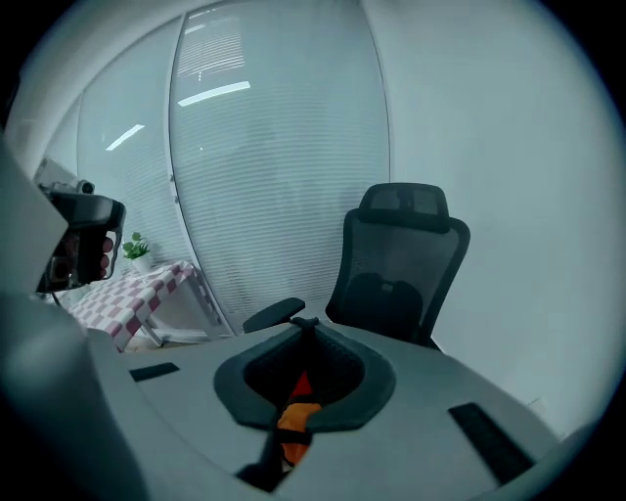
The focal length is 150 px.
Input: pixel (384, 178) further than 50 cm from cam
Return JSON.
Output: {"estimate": true}
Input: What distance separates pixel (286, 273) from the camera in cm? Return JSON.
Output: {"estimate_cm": 81.9}
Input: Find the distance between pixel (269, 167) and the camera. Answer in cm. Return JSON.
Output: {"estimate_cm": 59.5}
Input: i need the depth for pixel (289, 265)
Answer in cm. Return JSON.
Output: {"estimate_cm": 80.2}
